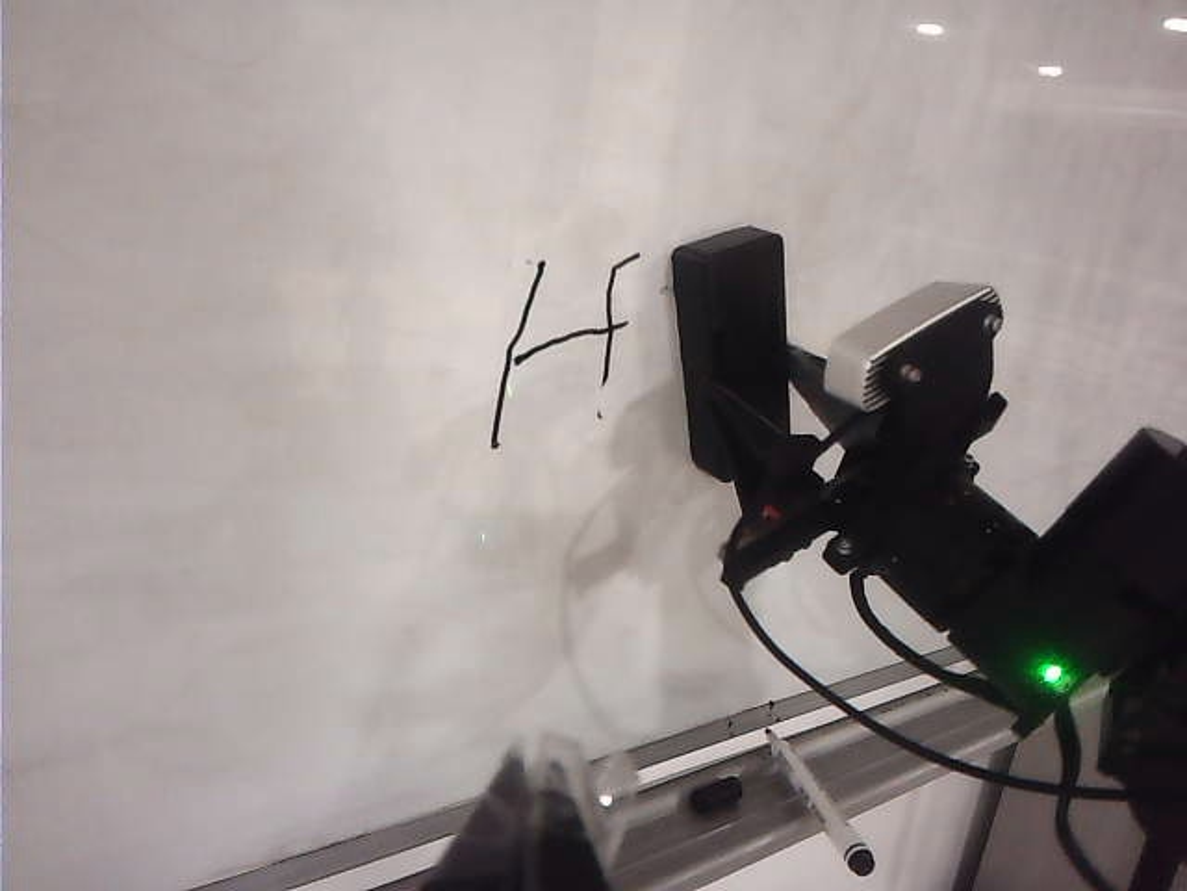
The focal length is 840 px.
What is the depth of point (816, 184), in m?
0.441
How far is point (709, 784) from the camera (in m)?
0.546
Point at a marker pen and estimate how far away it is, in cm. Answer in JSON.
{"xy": [820, 800], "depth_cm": 51.8}
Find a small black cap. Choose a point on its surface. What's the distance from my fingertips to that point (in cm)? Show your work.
Where the fingertips would meet: pixel (526, 785), depth ≈ 9.5 cm
Small black cap: pixel (716, 795), depth ≈ 54.0 cm
Forward = object depth − fingertip depth = 54.0 − 9.5 = 44.5 cm
Right of the fingertips ≈ 7.8 cm
Down from the fingertips ≈ 18.4 cm
Straight-line distance = √(forward² + right² + down²) = √(44.5² + 7.8² + 18.4²) = 48.8 cm
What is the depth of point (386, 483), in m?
0.368
